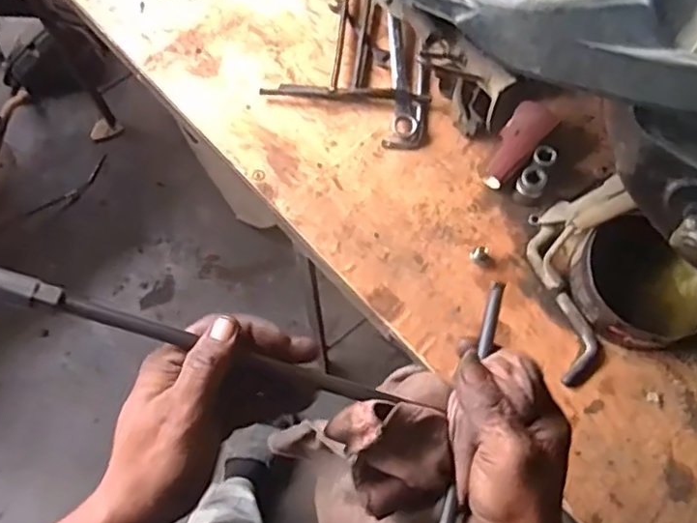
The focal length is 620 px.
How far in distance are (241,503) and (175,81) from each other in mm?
705

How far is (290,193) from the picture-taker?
0.71 metres

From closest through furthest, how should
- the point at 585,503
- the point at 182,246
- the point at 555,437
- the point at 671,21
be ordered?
the point at 671,21
the point at 555,437
the point at 585,503
the point at 182,246

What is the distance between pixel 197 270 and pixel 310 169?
2.611ft

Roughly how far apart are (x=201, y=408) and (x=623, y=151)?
322 mm

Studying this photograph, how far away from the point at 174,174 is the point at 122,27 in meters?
0.74

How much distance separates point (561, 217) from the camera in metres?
0.68

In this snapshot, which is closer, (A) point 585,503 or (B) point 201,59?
(A) point 585,503

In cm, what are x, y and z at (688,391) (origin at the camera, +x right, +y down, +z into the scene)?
(34.5, 13.1, 61.6)

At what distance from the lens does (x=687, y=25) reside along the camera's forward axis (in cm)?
27.0

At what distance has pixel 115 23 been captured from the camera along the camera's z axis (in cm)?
80.1

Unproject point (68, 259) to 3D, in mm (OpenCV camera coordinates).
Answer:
(-650, -4, 1442)

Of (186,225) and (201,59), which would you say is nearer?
(201,59)

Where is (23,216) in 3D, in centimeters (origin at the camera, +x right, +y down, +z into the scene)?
(-76.2, -10.6, 146.4)

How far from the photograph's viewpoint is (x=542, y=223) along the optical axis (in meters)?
0.69

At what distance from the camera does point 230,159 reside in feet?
2.41

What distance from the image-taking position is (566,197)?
2.267 feet

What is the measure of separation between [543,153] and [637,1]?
420mm

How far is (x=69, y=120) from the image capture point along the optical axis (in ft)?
5.15

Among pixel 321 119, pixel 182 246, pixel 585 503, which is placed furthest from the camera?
pixel 182 246

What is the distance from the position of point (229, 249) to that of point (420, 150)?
0.81 meters

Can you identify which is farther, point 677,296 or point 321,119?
point 321,119

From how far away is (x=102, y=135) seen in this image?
1.56 metres
